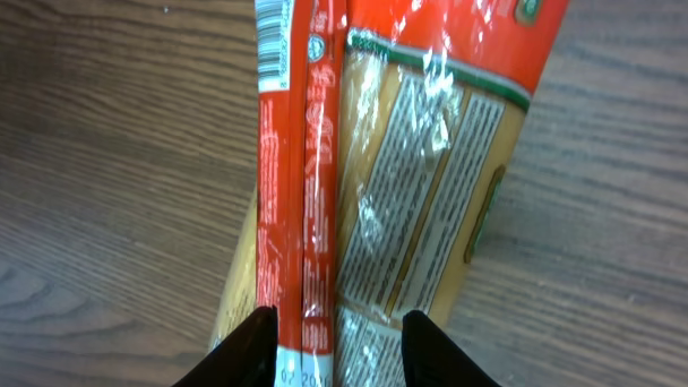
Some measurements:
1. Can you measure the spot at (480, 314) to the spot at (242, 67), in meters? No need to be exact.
Approximately 0.15 m.
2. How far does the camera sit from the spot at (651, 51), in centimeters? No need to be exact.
That's 12 cm.
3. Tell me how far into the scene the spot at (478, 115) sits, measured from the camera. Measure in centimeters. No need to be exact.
Its depth is about 11 cm.
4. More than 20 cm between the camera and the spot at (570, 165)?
nope
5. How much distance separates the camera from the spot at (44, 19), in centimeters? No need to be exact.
Estimated at 20 cm.
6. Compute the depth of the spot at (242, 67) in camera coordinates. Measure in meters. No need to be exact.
Maybe 0.17 m.
